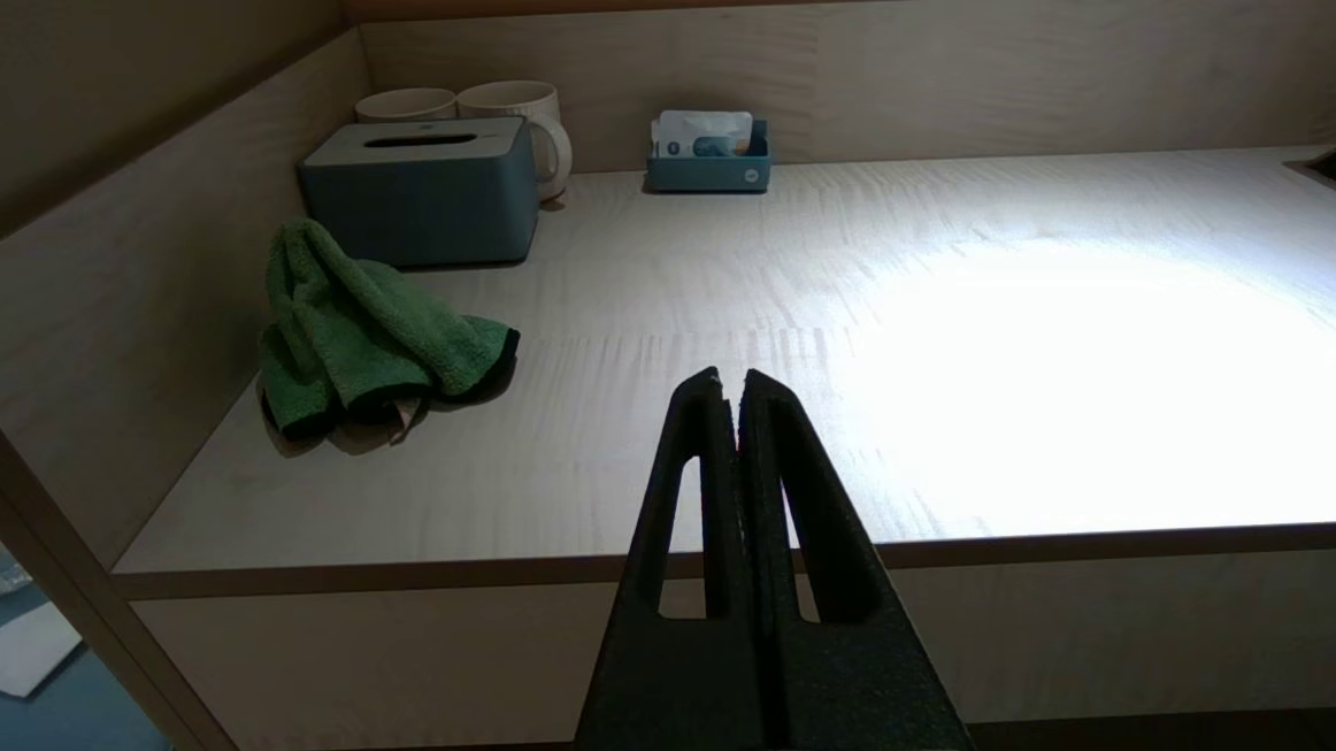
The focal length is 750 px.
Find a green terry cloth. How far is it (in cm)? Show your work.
Position in the image: (368, 346)
Opposite edges: (322, 432), (407, 277)
Size in the image = √((407 - 322)² + (432 - 277)²) = 177 px
Physical size ≈ 10.6 cm
Depth = focal length · physical size / size in the image = 750 · 10.6 / 177 = 44.9 cm
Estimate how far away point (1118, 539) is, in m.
0.363
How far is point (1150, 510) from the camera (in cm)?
37.0
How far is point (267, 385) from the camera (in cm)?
45.1
